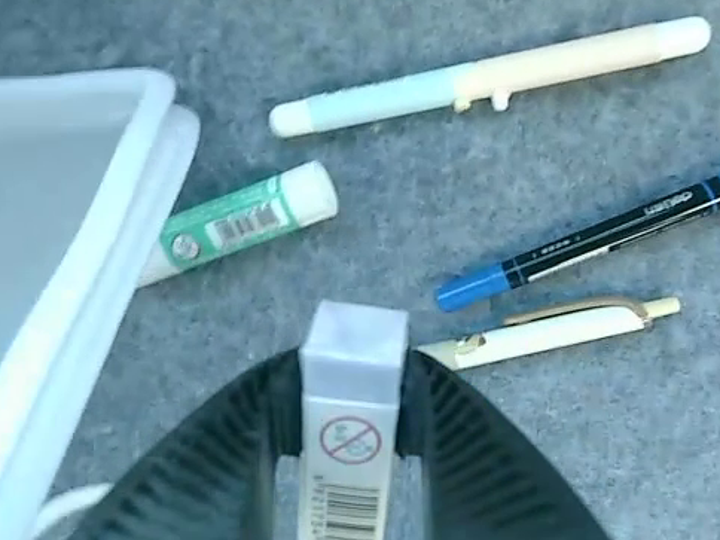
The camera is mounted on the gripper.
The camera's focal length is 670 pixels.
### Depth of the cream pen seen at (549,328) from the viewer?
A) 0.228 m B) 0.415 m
A

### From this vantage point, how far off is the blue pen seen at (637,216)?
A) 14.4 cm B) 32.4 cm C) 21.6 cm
C

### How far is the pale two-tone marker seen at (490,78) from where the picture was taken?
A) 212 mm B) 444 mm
A

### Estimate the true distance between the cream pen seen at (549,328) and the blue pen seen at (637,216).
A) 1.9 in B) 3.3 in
A

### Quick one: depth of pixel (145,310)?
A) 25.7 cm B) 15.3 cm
A

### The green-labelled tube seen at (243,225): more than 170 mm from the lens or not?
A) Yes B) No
A

